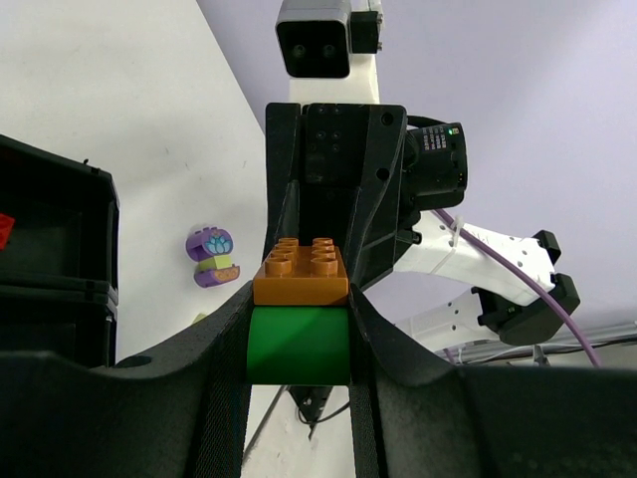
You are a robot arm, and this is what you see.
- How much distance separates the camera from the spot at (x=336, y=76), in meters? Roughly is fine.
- about 0.24 m
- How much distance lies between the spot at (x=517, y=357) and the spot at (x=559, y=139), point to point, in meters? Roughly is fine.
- about 0.49 m
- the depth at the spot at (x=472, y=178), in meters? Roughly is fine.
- about 0.76 m
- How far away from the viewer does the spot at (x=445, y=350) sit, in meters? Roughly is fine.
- about 0.90 m
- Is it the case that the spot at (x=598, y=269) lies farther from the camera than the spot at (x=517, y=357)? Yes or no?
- no
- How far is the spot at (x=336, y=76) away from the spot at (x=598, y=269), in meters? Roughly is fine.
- about 0.79 m
